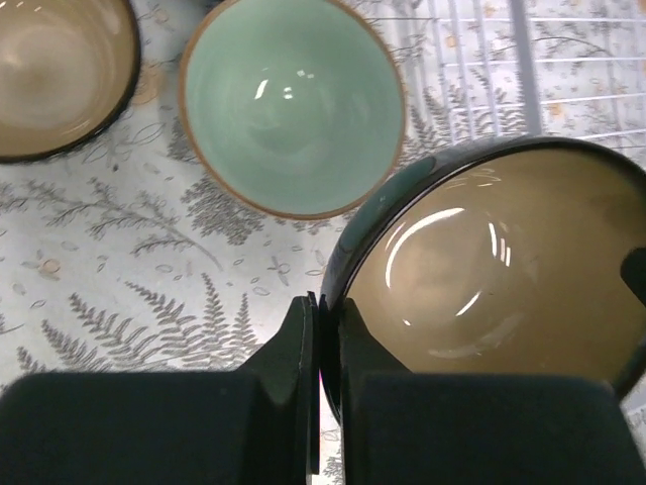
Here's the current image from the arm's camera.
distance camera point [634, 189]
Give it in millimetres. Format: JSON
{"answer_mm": 135}
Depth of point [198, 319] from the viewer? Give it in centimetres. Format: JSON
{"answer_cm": 26.5}
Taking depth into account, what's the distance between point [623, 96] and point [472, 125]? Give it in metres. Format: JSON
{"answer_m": 0.168}
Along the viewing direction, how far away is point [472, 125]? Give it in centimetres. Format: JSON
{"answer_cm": 32.9}
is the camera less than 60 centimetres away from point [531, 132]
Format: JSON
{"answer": true}
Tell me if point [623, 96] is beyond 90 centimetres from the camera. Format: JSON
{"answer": false}
